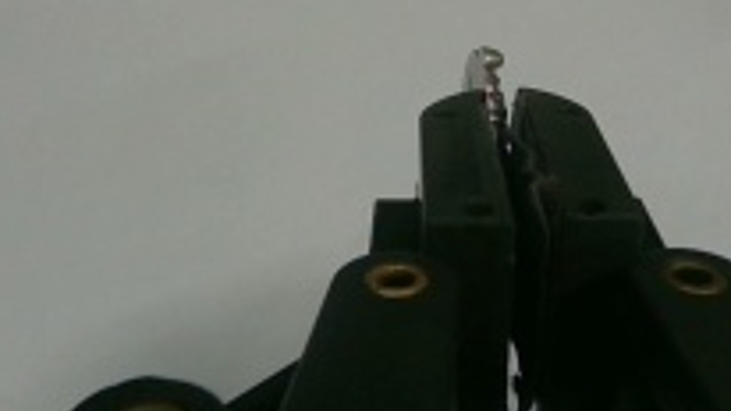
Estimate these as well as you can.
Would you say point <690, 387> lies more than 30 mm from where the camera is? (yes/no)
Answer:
yes
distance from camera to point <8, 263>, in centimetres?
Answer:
21.4 cm
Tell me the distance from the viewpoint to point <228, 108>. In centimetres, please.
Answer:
24.3 cm
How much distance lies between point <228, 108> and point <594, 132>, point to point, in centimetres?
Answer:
16.7 cm
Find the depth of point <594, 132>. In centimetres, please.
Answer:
9.3 cm
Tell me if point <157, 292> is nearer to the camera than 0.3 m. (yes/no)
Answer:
yes
